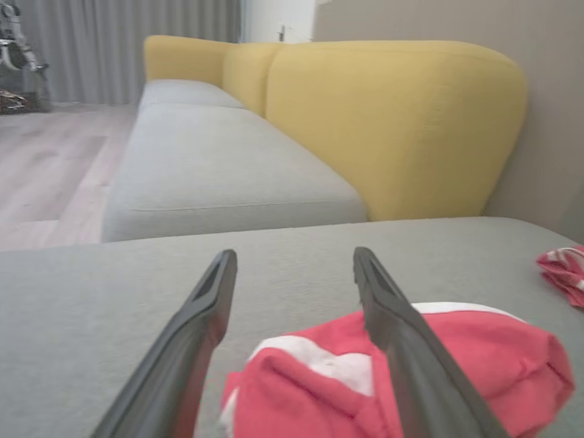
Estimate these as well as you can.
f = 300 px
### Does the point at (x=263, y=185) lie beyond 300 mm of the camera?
yes

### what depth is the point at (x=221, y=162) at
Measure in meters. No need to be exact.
0.70

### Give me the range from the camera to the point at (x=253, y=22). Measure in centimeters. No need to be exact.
277

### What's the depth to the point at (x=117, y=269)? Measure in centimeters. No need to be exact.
32

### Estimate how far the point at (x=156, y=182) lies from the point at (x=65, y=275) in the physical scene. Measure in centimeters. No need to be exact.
32

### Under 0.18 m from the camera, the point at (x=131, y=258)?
no

